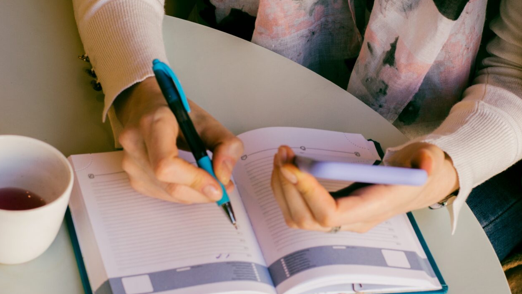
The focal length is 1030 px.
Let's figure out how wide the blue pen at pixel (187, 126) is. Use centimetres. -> 1.1 centimetres
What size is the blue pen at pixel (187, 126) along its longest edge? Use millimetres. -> 148 millimetres
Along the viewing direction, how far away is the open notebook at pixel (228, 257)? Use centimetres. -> 78.6 centimetres
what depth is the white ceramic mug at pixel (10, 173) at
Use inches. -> 30.8 inches
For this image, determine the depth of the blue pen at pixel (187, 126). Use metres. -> 0.812 metres
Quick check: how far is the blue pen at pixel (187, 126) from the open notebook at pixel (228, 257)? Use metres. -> 0.108 metres
